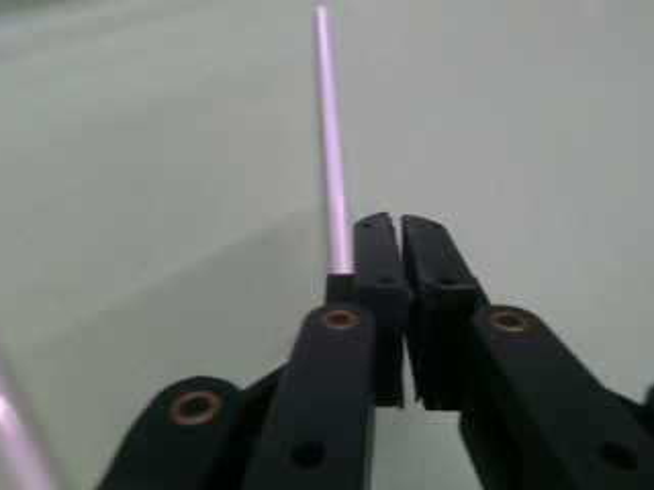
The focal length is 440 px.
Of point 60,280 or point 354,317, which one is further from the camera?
point 60,280

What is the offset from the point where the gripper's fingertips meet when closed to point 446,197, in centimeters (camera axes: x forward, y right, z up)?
(3.8, 2.5, 2.3)

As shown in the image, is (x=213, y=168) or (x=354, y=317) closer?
(x=354, y=317)

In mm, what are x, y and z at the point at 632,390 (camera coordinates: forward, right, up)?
(137, 99, -47)

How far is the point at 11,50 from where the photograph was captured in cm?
13.4

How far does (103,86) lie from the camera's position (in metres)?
0.137

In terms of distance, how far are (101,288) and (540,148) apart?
0.158 metres

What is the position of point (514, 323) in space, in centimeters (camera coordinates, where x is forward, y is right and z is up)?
(7.1, 3.1, -1.3)

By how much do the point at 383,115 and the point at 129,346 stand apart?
0.357ft

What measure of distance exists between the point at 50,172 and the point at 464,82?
0.146 m

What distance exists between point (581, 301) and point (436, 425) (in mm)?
70

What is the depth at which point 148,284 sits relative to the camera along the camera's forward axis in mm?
118

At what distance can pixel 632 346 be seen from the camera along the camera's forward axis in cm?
14.4

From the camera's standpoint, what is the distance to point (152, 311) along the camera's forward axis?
4.55 inches

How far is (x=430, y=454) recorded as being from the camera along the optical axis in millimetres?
116

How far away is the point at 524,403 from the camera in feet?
0.176

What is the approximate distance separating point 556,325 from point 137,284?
127 millimetres

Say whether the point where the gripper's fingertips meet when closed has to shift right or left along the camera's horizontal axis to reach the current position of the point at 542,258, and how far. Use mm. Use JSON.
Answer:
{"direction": "right", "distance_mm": 58}

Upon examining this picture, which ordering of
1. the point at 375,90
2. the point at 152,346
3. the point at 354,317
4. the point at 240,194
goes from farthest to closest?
1. the point at 375,90
2. the point at 240,194
3. the point at 152,346
4. the point at 354,317

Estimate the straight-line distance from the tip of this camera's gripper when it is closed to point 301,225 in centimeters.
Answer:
3.5

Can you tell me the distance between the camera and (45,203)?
0.120m

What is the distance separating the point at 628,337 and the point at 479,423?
0.353 feet

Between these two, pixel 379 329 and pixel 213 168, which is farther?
pixel 213 168

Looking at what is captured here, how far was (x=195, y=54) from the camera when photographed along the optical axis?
14.9 centimetres

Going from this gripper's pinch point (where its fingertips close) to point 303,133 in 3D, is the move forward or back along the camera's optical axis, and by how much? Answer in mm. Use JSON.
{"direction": "forward", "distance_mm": 35}

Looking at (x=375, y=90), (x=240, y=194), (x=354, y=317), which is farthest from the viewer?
(x=375, y=90)

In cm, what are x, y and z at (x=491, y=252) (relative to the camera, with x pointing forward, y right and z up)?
(14.5, 5.5, -0.2)
